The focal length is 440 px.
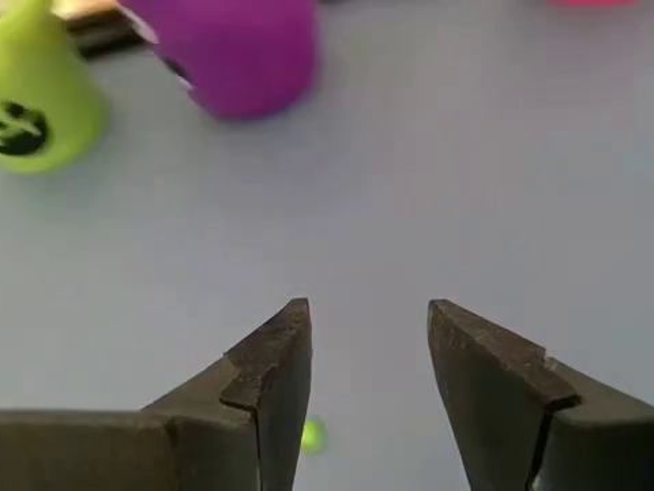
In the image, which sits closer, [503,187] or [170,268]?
[503,187]

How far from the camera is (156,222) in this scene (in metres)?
0.314

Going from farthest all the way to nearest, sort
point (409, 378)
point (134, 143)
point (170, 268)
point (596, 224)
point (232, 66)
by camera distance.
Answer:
point (134, 143), point (232, 66), point (170, 268), point (596, 224), point (409, 378)

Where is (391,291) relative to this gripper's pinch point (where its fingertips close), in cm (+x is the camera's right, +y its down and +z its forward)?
(2.5, 0.5, 13.6)

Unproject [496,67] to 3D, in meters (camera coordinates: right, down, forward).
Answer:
(0.126, -0.132, 0.325)

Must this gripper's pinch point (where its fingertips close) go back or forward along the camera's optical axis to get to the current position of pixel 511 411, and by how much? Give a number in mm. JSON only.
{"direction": "back", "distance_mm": 43}

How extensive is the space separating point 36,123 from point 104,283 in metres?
0.154

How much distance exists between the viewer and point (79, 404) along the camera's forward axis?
0.249m

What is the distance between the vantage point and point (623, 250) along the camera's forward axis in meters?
0.229

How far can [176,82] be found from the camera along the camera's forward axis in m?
0.406

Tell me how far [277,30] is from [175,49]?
0.071m

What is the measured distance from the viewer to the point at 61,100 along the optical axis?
0.356 meters

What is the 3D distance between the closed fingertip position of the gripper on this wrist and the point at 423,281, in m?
0.142

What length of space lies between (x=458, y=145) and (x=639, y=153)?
0.344ft

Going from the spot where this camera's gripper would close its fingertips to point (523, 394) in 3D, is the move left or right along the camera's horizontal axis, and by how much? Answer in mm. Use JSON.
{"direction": "right", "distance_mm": 17}

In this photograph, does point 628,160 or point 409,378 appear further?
point 628,160

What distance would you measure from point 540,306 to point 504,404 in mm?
174

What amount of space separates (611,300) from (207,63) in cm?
28.6

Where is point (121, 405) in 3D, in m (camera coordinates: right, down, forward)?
(-0.113, 0.089, 0.243)

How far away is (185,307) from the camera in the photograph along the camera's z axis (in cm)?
26.9

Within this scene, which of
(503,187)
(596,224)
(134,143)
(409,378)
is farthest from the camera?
(134,143)

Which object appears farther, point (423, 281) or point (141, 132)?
point (141, 132)

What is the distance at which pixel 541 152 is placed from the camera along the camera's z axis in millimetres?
275

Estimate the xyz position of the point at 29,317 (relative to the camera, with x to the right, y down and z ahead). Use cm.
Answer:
(-19.7, 4.7, 29.2)

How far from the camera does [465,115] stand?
306 millimetres

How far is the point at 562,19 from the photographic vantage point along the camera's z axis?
33.9 centimetres

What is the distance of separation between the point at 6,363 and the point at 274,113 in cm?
25.0
